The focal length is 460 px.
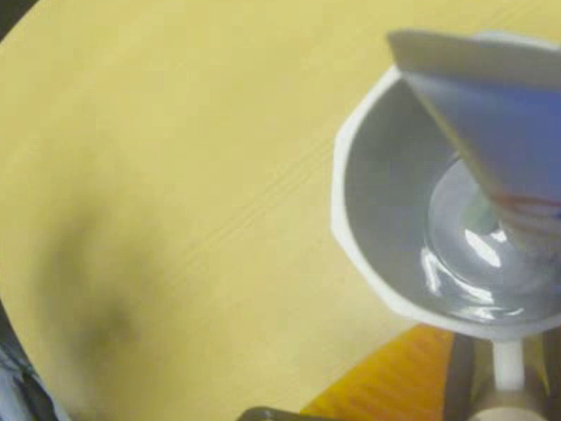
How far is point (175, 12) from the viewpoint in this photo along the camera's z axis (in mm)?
328

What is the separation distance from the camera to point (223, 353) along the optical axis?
250 mm

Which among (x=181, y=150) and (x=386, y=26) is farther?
(x=181, y=150)

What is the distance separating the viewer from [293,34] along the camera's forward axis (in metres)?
0.263

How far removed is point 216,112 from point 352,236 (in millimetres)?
198

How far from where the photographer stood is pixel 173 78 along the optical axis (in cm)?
30.7

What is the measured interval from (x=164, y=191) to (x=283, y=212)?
0.092 metres

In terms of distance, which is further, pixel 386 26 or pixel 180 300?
pixel 180 300

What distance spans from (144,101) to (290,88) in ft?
0.414

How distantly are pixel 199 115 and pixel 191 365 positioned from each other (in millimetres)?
170

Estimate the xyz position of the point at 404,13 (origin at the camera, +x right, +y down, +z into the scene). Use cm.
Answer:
(6.4, -12.6, 22.8)

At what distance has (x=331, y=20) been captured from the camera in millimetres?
251

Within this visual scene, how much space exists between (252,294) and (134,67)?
0.708 ft

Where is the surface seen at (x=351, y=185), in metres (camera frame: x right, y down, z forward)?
(0.018, -0.007, 0.111)

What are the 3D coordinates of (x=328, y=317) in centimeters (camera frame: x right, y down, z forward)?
(2.0, 5.9, 22.1)

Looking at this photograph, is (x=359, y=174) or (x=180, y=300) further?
(x=180, y=300)

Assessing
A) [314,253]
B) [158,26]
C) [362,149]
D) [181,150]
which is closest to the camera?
[362,149]

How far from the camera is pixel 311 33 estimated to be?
0.256 metres

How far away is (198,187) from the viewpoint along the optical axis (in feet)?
0.902

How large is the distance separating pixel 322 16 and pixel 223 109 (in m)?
0.089

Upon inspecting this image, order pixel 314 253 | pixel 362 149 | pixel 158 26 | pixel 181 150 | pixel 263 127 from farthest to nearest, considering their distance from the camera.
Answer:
1. pixel 158 26
2. pixel 181 150
3. pixel 263 127
4. pixel 314 253
5. pixel 362 149

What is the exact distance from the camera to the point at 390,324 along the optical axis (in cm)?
20.5

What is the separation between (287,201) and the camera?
0.242m
